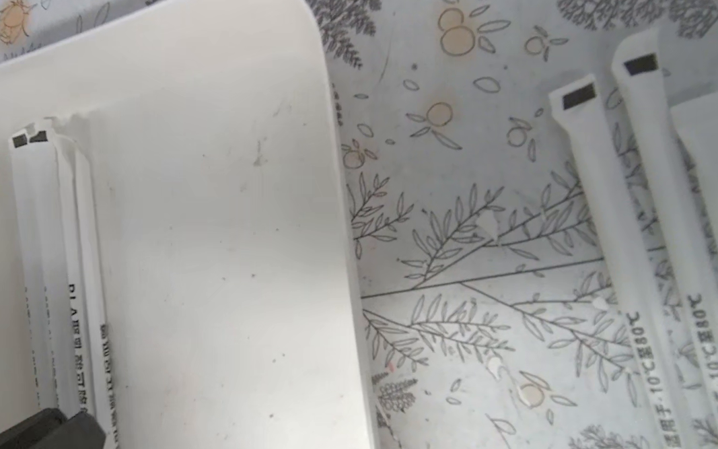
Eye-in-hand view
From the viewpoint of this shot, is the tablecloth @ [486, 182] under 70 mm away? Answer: no
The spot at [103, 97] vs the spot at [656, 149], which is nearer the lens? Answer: Pretty sure it's the spot at [656, 149].
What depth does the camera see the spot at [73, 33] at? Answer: About 196 mm from the camera.
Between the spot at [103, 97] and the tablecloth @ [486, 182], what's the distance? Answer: About 162 mm apart.
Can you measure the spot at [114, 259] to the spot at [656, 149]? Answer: They're about 207 mm apart.
